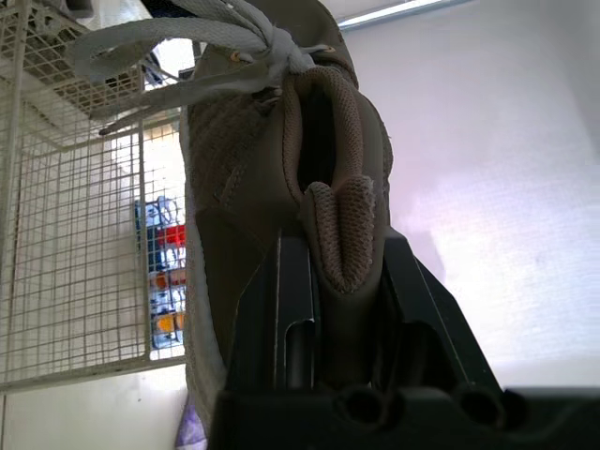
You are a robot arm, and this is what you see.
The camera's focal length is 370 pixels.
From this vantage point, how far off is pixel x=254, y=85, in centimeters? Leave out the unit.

11

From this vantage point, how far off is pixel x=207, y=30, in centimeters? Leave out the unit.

9

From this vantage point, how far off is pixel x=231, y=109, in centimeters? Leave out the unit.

12

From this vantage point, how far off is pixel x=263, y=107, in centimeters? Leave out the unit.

12

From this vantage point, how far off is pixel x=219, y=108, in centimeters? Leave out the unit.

13

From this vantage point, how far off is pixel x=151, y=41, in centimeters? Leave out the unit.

9

